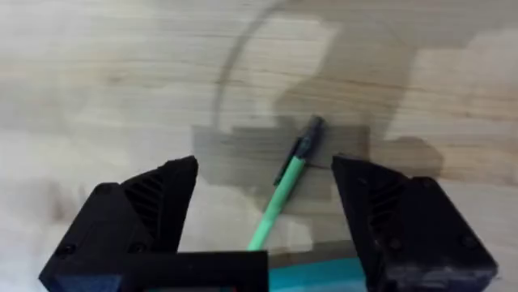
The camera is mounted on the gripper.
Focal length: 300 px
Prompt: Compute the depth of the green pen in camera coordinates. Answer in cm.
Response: 21.8 cm

